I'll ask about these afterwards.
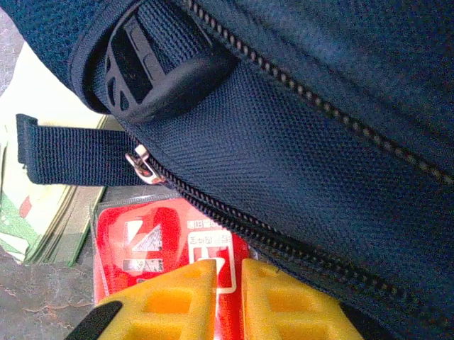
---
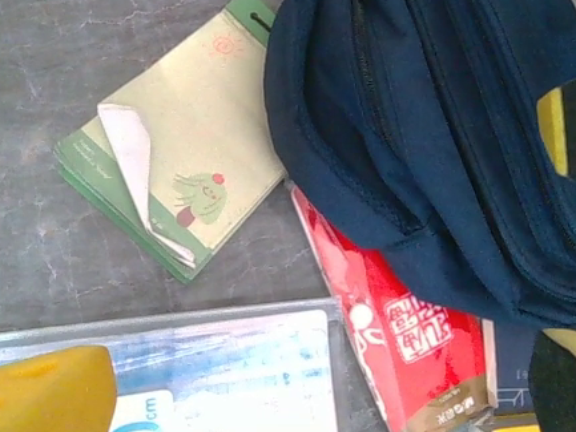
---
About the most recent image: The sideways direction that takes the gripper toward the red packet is right.
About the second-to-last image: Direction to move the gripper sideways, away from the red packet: right.
